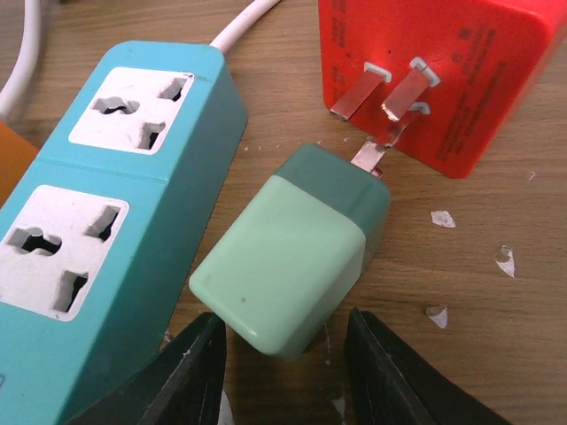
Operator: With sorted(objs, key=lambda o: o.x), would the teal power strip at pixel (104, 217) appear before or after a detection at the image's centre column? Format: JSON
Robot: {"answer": "before"}
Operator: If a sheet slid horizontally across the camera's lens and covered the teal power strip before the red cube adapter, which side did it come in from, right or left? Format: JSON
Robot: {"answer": "left"}
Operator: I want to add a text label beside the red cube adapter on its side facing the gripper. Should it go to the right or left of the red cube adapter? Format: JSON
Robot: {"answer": "left"}
